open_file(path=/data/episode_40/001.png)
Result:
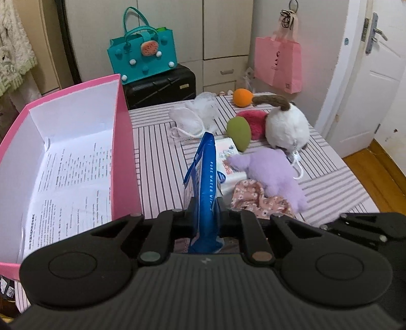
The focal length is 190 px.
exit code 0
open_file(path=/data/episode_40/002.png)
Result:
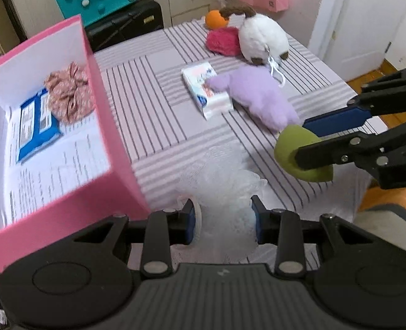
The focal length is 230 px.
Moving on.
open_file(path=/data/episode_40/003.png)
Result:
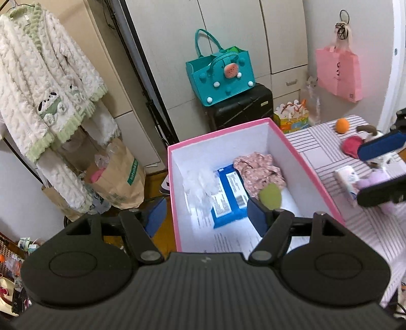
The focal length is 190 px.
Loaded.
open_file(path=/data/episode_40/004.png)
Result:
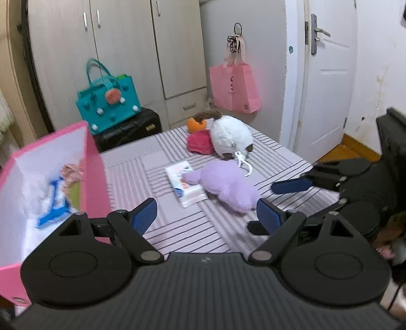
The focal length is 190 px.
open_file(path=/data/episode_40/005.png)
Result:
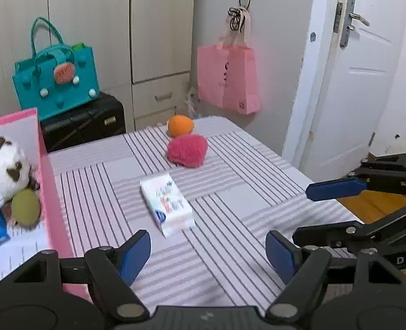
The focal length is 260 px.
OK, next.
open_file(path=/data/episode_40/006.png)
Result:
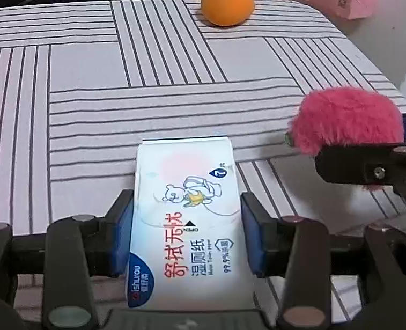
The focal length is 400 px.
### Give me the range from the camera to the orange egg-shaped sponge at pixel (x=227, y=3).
12.7 inches

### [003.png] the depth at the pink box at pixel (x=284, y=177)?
13.7 inches

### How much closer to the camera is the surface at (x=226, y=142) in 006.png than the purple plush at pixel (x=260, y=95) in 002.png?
3.1 inches

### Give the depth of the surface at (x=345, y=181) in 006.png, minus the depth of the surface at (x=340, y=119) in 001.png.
-24.6 inches

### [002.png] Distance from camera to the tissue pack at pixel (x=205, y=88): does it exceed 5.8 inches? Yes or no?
yes

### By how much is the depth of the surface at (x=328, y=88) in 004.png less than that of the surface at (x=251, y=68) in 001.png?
6.8 inches

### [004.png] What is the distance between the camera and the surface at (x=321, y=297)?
1.3 inches

